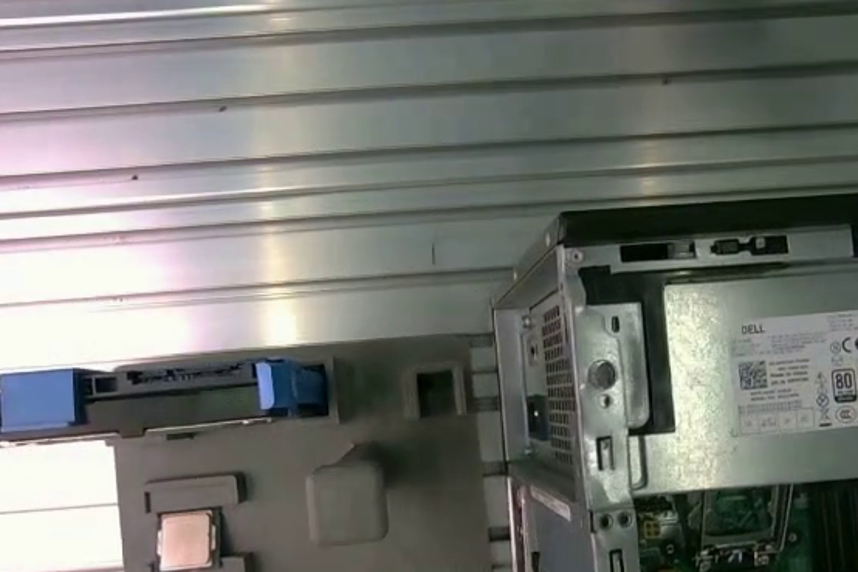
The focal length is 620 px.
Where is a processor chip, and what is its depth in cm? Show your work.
Location: (188, 535)
Edge pixels: (158, 542), (216, 538)
Apparent span = sqrt((216 - 158)**2 + (542 - 538)**2) = 58 px
Actual span ~ 3.4 cm
Distance = focal length * actual span / apparent span = 620 * 3.4 / 58 = 36.3 cm
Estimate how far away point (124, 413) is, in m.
0.221
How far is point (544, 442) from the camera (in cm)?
32.6
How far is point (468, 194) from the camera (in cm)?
38.6
